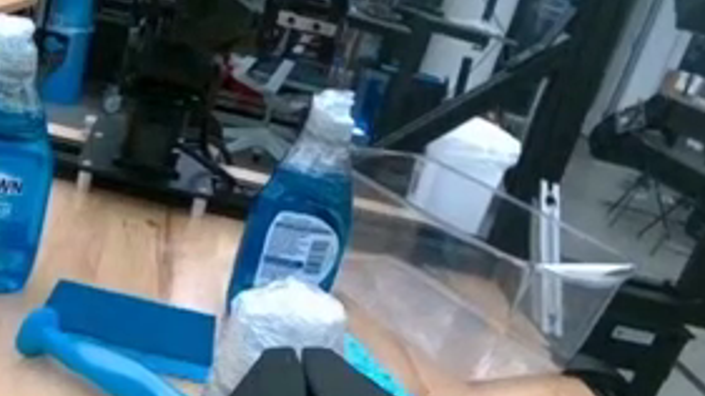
<question>In the actual world, pixel 299,161 is how far from pixel 154,352, in cm? Answer in a sentence.</question>
<answer>The segment joining pixel 299,161 and pixel 154,352 has a length of 15.7 cm.</answer>
<question>Where along the depth axis is pixel 578,309, counting from the camera, in cm? Answer in a sentence.</question>
<answer>Relative to the camera, pixel 578,309 sits at a depth of 60.4 cm.</answer>
<question>How far from the camera would you say pixel 460,219 is, in cm? Answer in a sentence.</question>
<answer>The camera sees pixel 460,219 at a depth of 73.7 cm.</answer>
<question>Given pixel 33,254 and pixel 410,274, return the one farther from the camera. Answer in a sentence.</question>
<answer>Between pixel 33,254 and pixel 410,274, the more distant from the lens is pixel 410,274.</answer>
